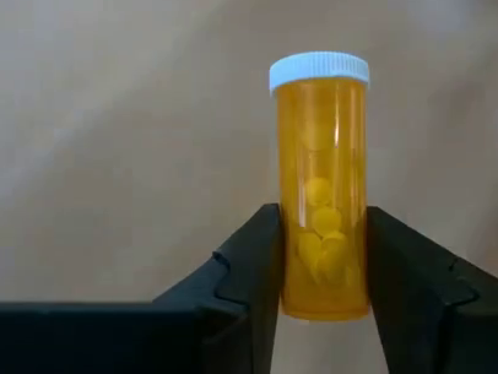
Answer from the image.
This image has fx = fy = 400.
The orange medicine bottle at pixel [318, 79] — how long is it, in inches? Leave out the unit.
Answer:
2.5
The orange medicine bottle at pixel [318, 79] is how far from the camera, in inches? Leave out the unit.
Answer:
3.7
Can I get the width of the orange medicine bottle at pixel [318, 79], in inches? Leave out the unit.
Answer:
0.8
